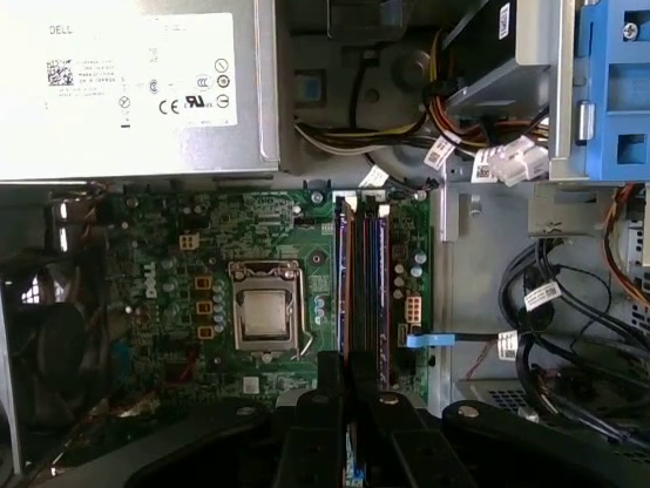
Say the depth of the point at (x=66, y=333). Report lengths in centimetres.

24.1 centimetres

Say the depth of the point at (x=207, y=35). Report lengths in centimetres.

17.6 centimetres

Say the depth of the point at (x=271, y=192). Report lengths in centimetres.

32.5 centimetres

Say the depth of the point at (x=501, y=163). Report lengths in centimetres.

21.2 centimetres

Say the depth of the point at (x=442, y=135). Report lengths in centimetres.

29.2 centimetres

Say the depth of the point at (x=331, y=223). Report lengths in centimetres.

32.8 centimetres

